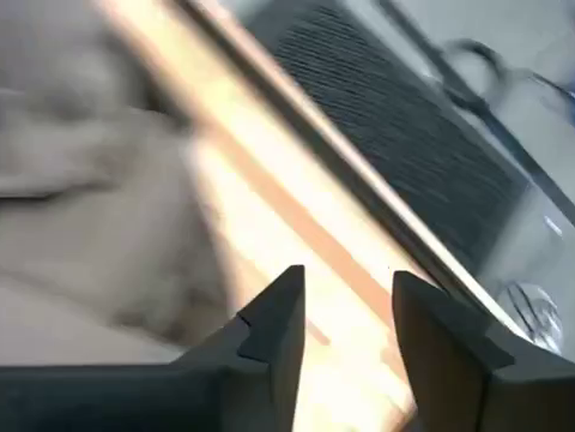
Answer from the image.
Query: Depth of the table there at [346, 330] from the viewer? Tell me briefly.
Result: The camera sees the table there at [346, 330] at a depth of 438 millimeters.
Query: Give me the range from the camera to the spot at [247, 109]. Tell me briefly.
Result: Measured from the camera, the spot at [247, 109] is 458 millimeters away.
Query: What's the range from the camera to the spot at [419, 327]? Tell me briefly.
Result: Along the camera's viewing axis, the spot at [419, 327] is 82 millimeters out.
